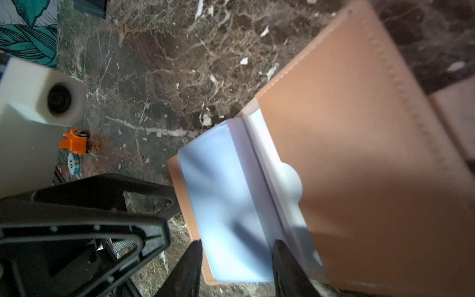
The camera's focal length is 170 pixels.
If the image were spun half a turn in its own plane, would the blue sleeves at pixel (225, 192) lie to the right or left of the tan pocket at pixel (360, 154)? Format: JSON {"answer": "right"}
To bring the tan pocket at pixel (360, 154) horizontally closer to the blue sleeves at pixel (225, 192), is moving it rightward in the image the wrong way? Format: JSON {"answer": "yes"}
Is the sign of range_to(the blue sleeves at pixel (225, 192)) minus range_to(the tan pocket at pixel (360, 154)) negative or positive? Format: JSON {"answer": "positive"}
